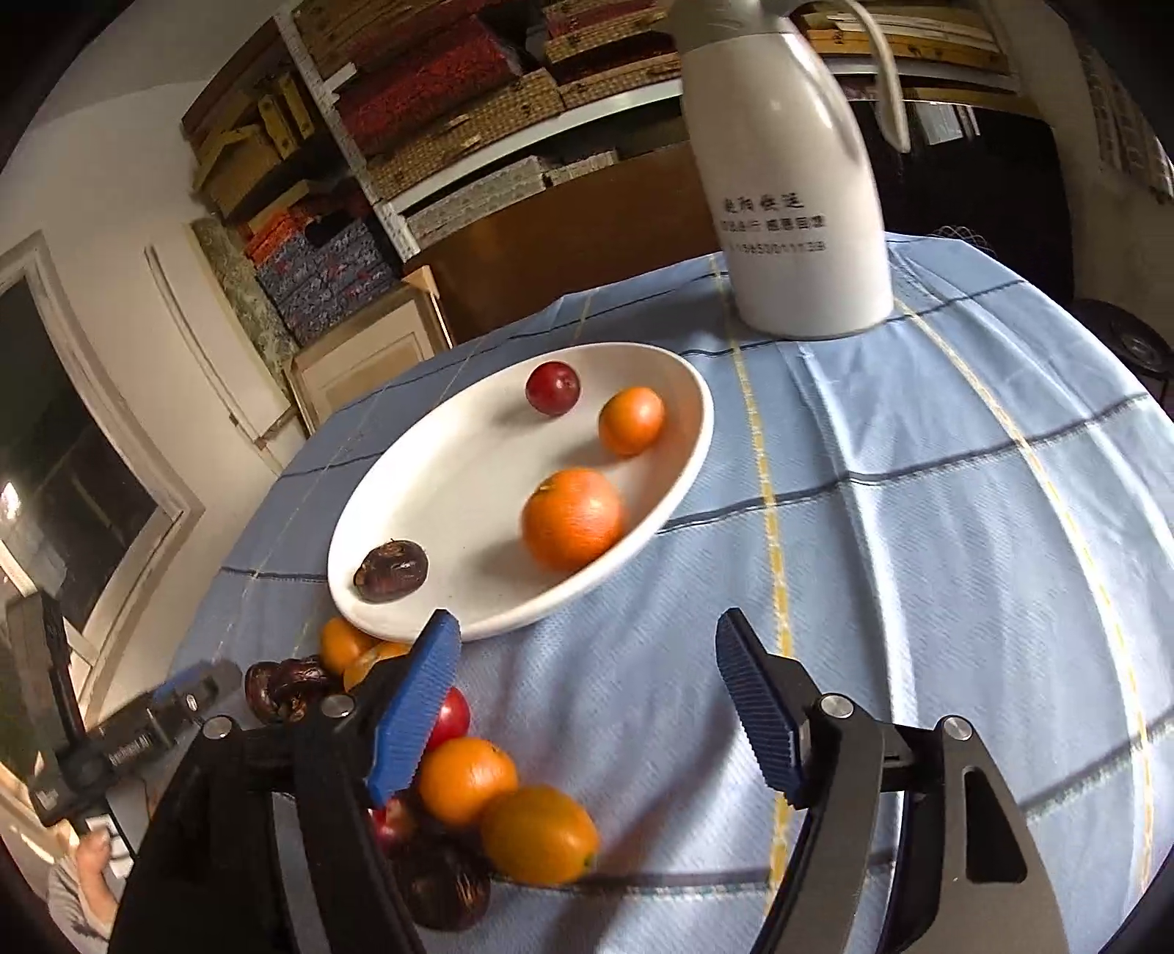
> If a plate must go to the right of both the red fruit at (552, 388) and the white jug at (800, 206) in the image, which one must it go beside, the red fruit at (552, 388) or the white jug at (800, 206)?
The white jug
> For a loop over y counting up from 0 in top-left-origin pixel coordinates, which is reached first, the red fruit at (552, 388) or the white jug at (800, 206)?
The white jug
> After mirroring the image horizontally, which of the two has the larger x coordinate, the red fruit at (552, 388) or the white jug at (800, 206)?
The red fruit
